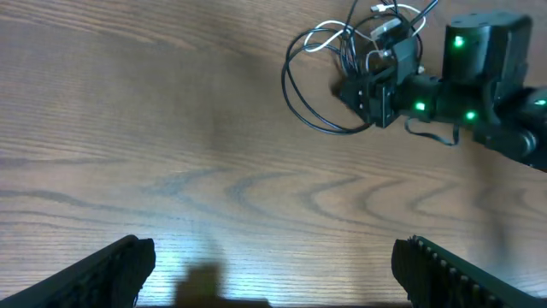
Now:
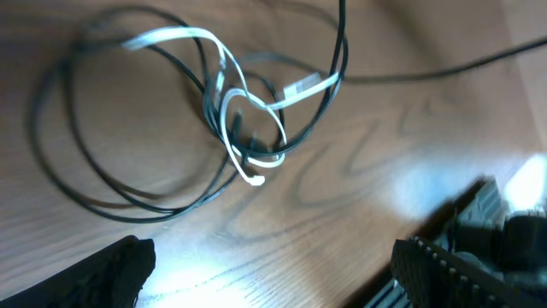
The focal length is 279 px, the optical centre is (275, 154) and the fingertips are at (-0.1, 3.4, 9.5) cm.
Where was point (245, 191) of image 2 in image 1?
[331, 179]
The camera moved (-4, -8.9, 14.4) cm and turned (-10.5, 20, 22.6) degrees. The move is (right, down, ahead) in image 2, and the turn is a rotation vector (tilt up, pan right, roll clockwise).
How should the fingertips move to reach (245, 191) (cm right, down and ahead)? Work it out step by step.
Match in image 1: (331, 179)
Lens distortion: small
Corrected for the turn = (331, 179) rotated by (10.5, -20, -22.6) degrees = (230, 124)
Parallax in y = 124 - 191 = -67 px
Pixels from centre = 124 - 154 = -30 px
Depth = (focal length * move down - pixels from centre * move ahead) / parallax = (279 * (-8.9) - (-30) * 14.4) / (-67) = (-2483.1 - (-432)) / (-67) = -2051.1 / (-67) = 30.6 cm
Right of the camera = (x - centre x) * depth / focal length = (245 - 275) * 30.6 / 279 = -3.3 cm
Down from the camera = (y - centre y) * depth / focal length = (191 - 154) * 30.6 / 279 = 4.1 cm
Offset = (right, down, depth) - fingertips = (-3.3, 4.1, 30.6) - (-0.1, 3.4, 9.5) = (-3.2, 0.7, 21.1) cm
Between the fingers? no
